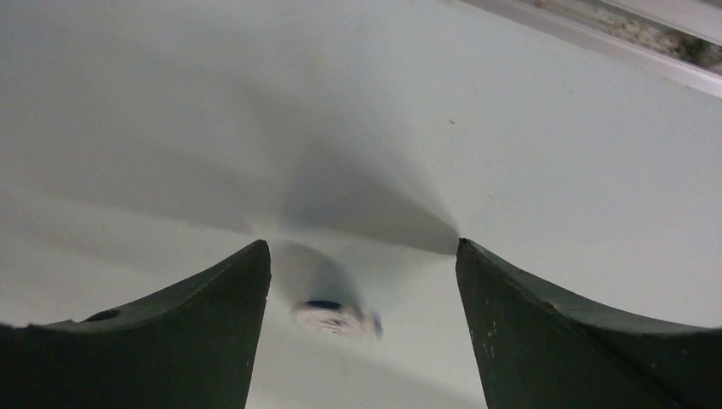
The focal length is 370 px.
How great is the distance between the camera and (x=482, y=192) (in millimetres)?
141

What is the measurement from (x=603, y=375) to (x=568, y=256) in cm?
9.9

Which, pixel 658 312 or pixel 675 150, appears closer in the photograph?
pixel 675 150

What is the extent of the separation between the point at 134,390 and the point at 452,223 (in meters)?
0.116

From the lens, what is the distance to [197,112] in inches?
5.54

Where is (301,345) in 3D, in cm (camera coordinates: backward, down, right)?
(-18.5, 7.1, -3.2)

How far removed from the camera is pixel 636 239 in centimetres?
14.1

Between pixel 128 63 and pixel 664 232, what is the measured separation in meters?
0.212

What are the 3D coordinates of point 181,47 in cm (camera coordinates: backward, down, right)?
(-13.1, -5.7, -6.6)

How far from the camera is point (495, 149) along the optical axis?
0.437 feet

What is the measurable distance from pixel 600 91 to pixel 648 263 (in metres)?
0.074

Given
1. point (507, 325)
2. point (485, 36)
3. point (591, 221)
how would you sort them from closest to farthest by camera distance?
1. point (507, 325)
2. point (485, 36)
3. point (591, 221)

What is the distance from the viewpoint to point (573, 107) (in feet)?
0.408

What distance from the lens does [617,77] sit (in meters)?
0.119

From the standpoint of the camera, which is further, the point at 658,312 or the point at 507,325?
the point at 658,312

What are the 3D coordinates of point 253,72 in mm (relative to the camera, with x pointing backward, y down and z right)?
(-132, -48, -40)

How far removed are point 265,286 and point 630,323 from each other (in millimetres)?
113

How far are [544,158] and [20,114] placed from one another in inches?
8.23

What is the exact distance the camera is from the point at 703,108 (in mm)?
119

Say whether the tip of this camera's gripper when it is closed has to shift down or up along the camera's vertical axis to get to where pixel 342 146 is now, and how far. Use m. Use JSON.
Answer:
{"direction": "up", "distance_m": 0.040}

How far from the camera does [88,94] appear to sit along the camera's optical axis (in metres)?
0.142

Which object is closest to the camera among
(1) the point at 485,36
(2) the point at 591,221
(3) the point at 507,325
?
(3) the point at 507,325

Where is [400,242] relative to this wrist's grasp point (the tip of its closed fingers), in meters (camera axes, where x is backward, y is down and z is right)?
(-0.005, -0.002, 0.016)

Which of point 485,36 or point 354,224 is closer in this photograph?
point 485,36

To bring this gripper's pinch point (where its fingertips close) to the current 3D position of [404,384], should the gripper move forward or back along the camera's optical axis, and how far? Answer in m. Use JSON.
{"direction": "forward", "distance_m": 0.039}

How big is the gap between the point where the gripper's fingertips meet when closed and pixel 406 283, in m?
0.029

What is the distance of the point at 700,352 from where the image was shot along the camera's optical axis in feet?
0.147
